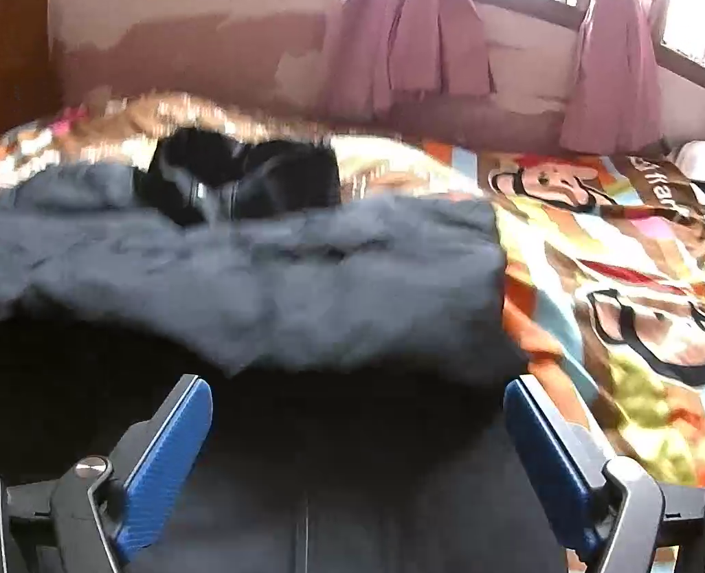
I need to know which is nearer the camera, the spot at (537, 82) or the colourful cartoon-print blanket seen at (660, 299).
The colourful cartoon-print blanket seen at (660, 299).
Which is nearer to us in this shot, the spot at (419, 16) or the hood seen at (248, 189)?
The hood seen at (248, 189).
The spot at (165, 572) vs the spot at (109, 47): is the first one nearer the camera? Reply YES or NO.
YES.
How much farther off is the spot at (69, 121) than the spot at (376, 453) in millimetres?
594 mm.
